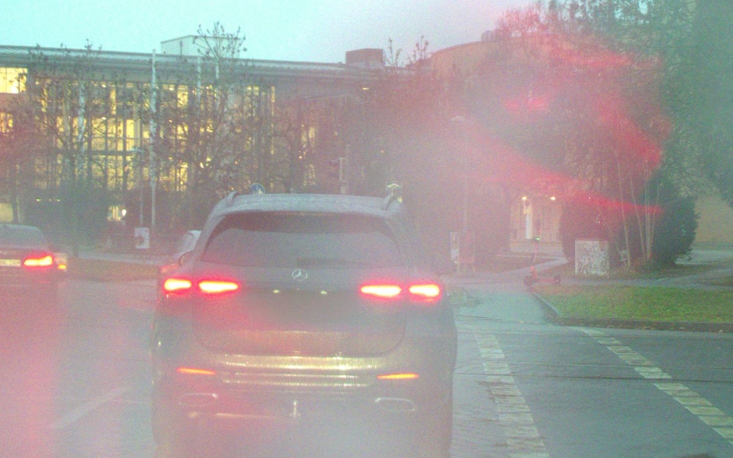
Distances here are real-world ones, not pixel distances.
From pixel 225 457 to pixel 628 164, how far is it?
151 ft

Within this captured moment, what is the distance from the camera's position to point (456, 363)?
377 inches

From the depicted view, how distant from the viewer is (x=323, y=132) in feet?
31.6

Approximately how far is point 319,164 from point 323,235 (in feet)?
1.30

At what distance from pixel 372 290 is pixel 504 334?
0.78 m

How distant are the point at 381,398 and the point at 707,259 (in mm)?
45729

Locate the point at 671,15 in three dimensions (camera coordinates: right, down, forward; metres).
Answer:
(5.88, -4.08, 33.13)

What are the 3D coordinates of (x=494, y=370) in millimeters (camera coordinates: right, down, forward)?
(713, 781, 9543)

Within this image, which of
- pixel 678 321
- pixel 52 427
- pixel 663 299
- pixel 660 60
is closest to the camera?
pixel 52 427

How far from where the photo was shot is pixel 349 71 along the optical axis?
379 inches

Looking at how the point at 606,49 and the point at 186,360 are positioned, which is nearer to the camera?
the point at 186,360

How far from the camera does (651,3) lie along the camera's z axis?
103 ft

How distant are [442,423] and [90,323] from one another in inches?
80.5

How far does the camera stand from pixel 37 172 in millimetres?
35552

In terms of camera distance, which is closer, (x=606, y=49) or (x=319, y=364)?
(x=319, y=364)

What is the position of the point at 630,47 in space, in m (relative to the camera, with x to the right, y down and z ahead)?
(4.46, -3.04, 28.98)

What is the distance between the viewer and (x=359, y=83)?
9.59 m

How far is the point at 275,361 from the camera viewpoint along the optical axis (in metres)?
9.60

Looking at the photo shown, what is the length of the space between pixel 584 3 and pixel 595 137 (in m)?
23.5

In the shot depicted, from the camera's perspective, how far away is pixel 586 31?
31.0 m

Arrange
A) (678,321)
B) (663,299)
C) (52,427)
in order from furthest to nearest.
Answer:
(663,299), (678,321), (52,427)

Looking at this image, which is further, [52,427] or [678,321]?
[678,321]

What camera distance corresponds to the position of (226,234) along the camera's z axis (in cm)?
962
